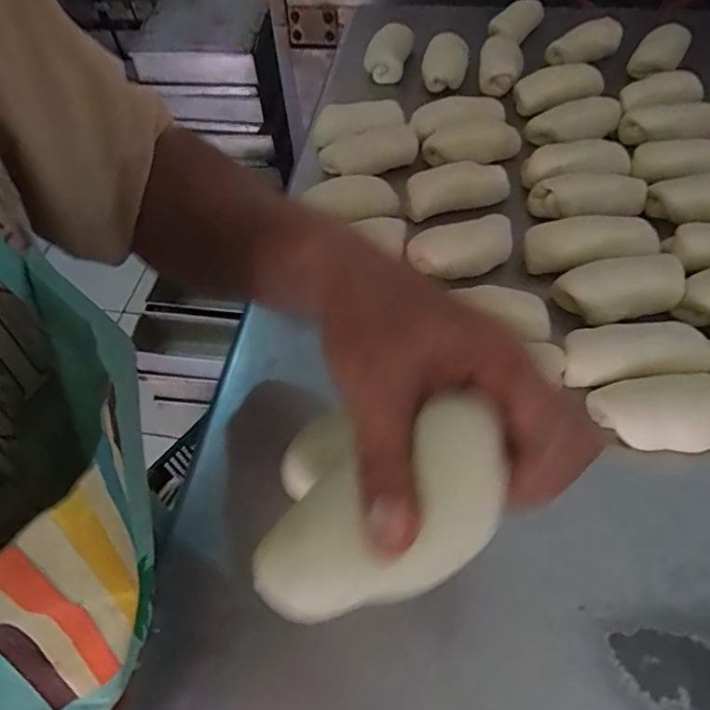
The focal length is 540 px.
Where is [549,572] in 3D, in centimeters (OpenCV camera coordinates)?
(13.6, 15.2, 37.7)

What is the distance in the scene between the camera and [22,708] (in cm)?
22.9

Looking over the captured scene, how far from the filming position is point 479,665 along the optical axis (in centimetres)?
34.8

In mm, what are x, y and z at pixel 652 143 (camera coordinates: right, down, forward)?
(341, -242, 618)

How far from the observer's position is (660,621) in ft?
1.177

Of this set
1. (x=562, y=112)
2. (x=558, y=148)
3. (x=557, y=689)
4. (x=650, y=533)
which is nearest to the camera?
(x=557, y=689)

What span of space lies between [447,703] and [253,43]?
1.852 m

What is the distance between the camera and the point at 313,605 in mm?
218

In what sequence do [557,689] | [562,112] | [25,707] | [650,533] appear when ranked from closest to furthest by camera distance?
[25,707] < [557,689] < [650,533] < [562,112]

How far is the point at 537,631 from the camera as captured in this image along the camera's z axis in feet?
1.169

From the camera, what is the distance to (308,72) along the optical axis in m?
1.338

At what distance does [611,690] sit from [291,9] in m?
1.376

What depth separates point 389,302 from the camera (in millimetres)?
219

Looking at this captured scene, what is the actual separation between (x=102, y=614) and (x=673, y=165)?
2.244 feet

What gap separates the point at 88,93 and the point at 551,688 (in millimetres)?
436

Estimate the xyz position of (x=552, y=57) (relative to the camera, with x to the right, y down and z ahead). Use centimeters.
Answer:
(28.1, -42.3, 76.5)

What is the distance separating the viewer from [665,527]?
1.297 ft

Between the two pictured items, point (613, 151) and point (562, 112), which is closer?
point (613, 151)

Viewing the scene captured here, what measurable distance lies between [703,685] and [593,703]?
2.79 inches

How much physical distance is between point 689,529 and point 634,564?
54 mm

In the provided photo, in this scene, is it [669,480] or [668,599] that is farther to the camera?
[669,480]

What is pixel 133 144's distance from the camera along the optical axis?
313 mm

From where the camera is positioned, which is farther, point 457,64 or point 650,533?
point 457,64
